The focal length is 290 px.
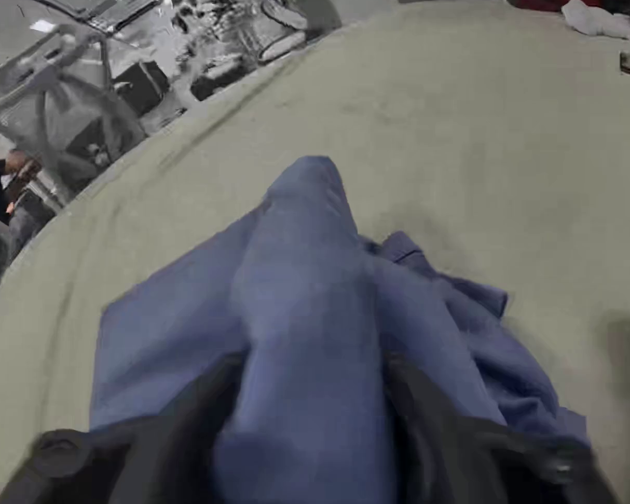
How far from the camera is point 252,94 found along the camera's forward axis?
23.16 inches

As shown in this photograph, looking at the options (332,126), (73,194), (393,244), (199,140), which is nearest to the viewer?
(393,244)

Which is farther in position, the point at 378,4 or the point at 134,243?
the point at 378,4

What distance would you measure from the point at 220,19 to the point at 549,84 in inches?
145.37

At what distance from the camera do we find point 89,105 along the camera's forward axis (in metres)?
0.78

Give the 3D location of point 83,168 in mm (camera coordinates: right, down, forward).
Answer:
(-884, -293, 870)

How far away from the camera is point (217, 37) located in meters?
2.75

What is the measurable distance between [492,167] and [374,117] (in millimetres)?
159

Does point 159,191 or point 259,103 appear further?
point 259,103

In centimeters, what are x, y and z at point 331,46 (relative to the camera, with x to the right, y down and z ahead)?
(4.7, -54.5, 66.1)

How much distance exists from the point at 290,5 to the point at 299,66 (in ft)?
8.43

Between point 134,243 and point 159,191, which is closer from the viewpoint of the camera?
point 134,243

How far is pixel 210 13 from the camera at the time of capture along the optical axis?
235.9 cm

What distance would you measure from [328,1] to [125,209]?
3.09 meters

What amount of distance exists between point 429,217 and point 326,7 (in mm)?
3330

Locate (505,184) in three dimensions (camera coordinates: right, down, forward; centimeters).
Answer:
(13.2, -4.3, 17.4)

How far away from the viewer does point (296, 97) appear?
45.3 centimetres

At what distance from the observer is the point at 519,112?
0.21 metres

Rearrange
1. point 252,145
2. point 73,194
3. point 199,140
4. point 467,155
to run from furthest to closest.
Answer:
point 73,194 > point 199,140 > point 252,145 > point 467,155

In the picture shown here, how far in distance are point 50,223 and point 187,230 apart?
0.90m

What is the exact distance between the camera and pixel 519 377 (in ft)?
0.30

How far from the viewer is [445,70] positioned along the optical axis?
0.33 meters

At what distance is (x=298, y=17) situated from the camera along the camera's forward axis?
2262 millimetres
